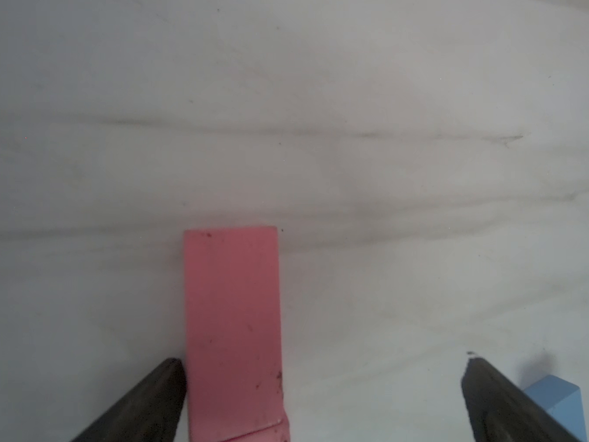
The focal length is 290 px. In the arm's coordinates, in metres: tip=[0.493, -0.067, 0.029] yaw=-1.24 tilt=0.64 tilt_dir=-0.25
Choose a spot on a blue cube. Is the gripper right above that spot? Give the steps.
Blue cube: pixel (554, 394)
Spot straight below the gripper: (305, 352)
Error right in the image ≈ 0.132 m
Error up in the image ≈ -0.036 m
Image right, in the arm's axes = (cos(yaw), sin(yaw)) = (cos(-1.24), sin(-1.24)) = (0.325, -0.946)
Image up, in the arm's axes = (-sin(yaw), cos(yaw)) = (0.946, 0.325)
Move = error right × image right + error up × image up = 0.132 × (0.325, -0.946) + (-0.036) × (0.946, 0.325) = (0.009, -0.137) m
New position = tip + move = (0.493, -0.067) + (0.009, -0.137) = (0.502, -0.204) m
Length of the move = √(0.009² + (-0.137)²) = 0.137 m
Lined up (within 0.02 m)? 0.137 ≥ 0.02, so no
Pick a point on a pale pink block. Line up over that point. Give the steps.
Pale pink block: pixel (231, 265)
Spot straight below the gripper: (305, 352)
Error right in the image ≈ -0.029 m
Error up in the image ≈ 0.034 m
Image right, in the arm's axes = (cos(yaw), sin(yaw)) = (cos(-1.24), sin(-1.24)) = (0.325, -0.946)
Image up, in the arm's axes = (-sin(yaw), cos(yaw)) = (0.946, 0.325)
Move = error right × image right + error up × image up = -0.029 × (0.325, -0.946) + 0.034 × (0.946, 0.325) = (0.023, 0.038) m
New position = tip + move = (0.493, -0.067) + (0.023, 0.038) = (0.516, -0.029) m
Length of the move = √(0.023² + 0.038²) = 0.044 m
Lined up to begin with (within 0.02 m)? 0.044 ≥ 0.02, so no
